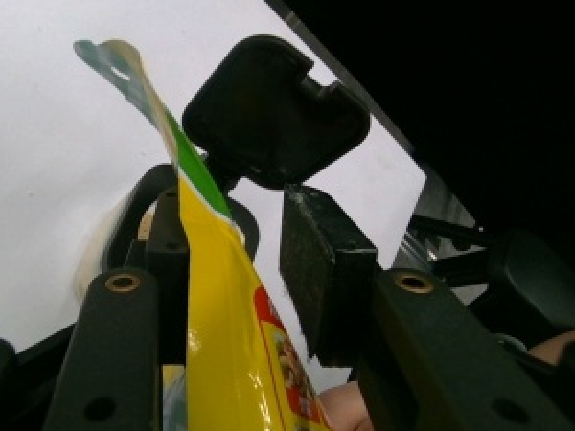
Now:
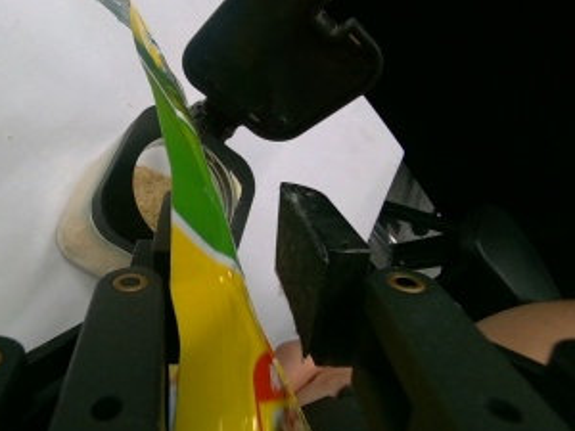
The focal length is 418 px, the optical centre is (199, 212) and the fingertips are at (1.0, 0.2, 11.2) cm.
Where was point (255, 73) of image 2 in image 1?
[251, 131]
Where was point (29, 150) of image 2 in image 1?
[49, 204]
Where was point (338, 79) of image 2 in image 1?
[330, 133]
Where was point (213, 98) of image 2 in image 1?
[214, 153]
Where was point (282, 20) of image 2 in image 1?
[271, 85]
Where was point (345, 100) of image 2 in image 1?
[343, 150]
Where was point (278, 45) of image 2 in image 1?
[270, 106]
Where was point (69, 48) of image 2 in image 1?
[84, 107]
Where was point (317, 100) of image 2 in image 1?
[314, 151]
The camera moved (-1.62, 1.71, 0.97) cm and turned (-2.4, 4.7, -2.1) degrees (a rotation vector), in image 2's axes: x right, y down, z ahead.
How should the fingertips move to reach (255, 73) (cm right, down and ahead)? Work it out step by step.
Same point in image 1: (251, 131)
Lens distortion: small
With the camera's turn undone = (251, 131) rotated by (2.4, -4.7, 2.1) degrees = (220, 115)
Parallax in y = 115 - 73 = 42 px
Pixels from centre = 115 - 212 = -97 px
Depth = (focal length × move down - pixels from centre × move ahead) / parallax = (418 × 1.71 - (-97) × 0.97) / 42 = (714.78 - (-94.09)) / 42 = 808.87 / 42 = 19.3 cm
Right of the camera = (x - centre x) × depth / focal length = (255 - 199) × 19.3 / 418 = 2.6 cm
Down from the camera = (y - centre y) × depth / focal length = (73 - 212) × 19.3 / 418 = -6.4 cm
From the fingertips = (right, down, depth) - fingertips = (2.6, -6.4, 19.3) - (1.0, 0.2, 11.2) = (1.6, -6.6, 8.1) cm
Would closing now pinch that exact spot? no
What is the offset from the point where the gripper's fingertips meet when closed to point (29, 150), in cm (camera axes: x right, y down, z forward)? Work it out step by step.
Same point in image 1: (49, 204)
Lens distortion: small
With the camera's turn undone = (49, 204) rotated by (2.4, -4.7, 2.1) degrees = (9, 180)
Parallax in y = 180 - 150 = 30 px
Pixels from centre = 180 - 212 = -32 px
Depth = (focal length × move down - pixels from centre × move ahead) / parallax = (418 × 1.71 - (-32) × 0.97) / 30 = (714.78 - (-31.04)) / 30 = 745.82 / 30 = 24.9 cm
Right of the camera = (x - centre x) × depth / focal length = (29 - 199) × 24.9 / 418 = -10.1 cm
Down from the camera = (y - centre y) × depth / focal length = (150 - 212) × 24.9 / 418 = -3.7 cm
From the fingertips = (right, down, depth) - fingertips = (-10.1, -3.7, 24.9) - (1.0, 0.2, 11.2) = (-11.1, -3.9, 13.7) cm
Would closing now pinch that exact spot? no
